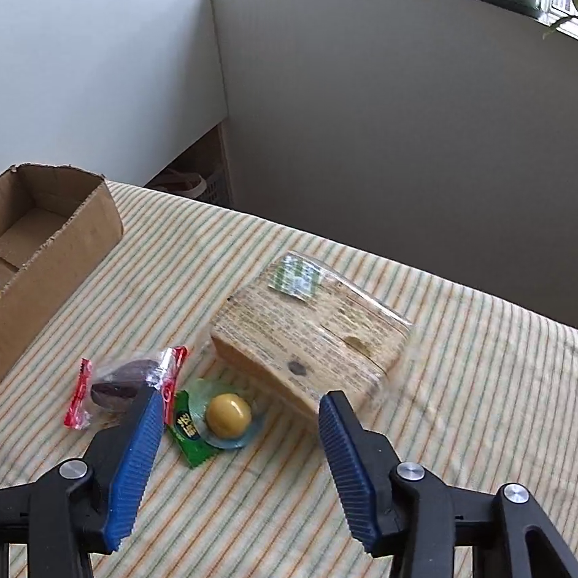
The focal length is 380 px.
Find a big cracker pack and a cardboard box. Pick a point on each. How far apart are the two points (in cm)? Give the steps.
Big cracker pack: at (316, 331), depth ≈ 21.3 cm
Cardboard box: at (3, 307), depth ≈ 23.0 cm
Offset across the image ≈ 21.1 cm
Depth offset = 23.0 - 21.3 = 1.7 cm
Total distance = √(offset across the image² + depth offset²) = √(21.1² + 1.7²) = 21.2 cm
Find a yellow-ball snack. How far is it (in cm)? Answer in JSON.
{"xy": [228, 414], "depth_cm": 21.0}
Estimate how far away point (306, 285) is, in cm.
23.4
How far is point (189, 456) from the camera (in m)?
0.21
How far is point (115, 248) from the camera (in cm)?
33.0
